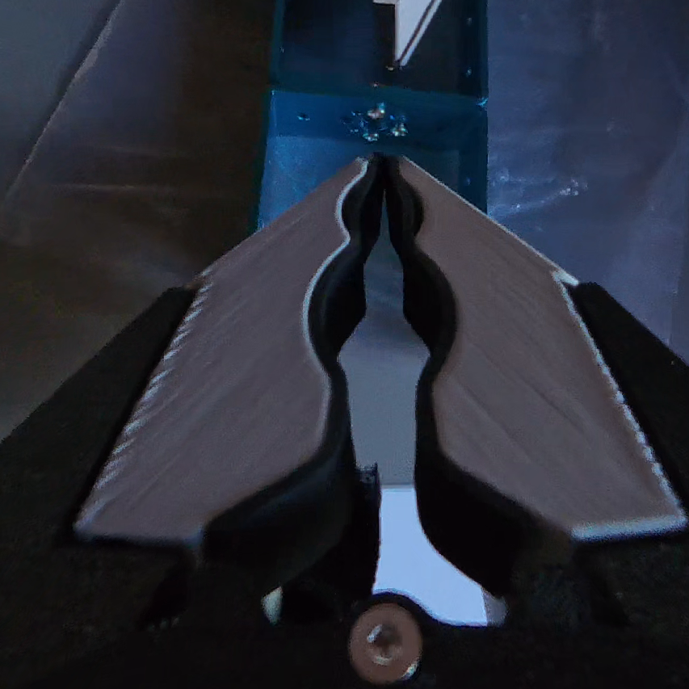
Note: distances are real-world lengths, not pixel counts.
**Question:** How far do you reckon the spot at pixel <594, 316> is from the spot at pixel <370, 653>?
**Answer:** Around 5.3 cm

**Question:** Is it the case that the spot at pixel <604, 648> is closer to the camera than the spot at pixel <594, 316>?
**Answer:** Yes

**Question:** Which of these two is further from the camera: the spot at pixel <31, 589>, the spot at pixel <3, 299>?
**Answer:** The spot at pixel <3, 299>

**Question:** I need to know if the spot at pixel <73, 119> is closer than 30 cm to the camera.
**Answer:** Yes

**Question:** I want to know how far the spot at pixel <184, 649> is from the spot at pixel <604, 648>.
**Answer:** Around 3.3 cm

